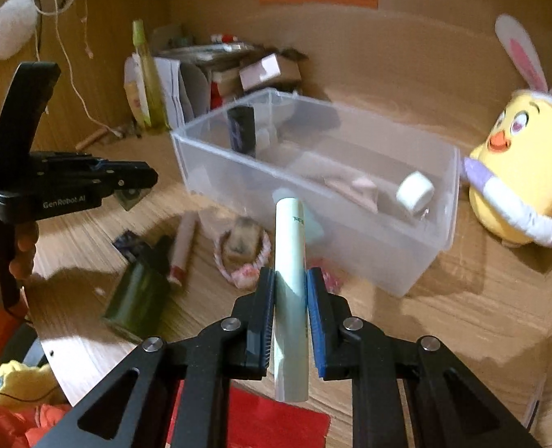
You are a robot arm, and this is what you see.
(1) Pixel [372, 266] is how far from the camera?
Solution: 18.1 cm
(2) Pixel [136, 299] is how far from the camera?
Solution: 15.7 cm
(3) Pixel [322, 219] is how far from the camera?
Solution: 17.9 cm
(4) Pixel [341, 209] is how far from the camera?
Solution: 16.1 cm
(5) Pixel [168, 327] is how far from the camera?
Solution: 17.2 cm
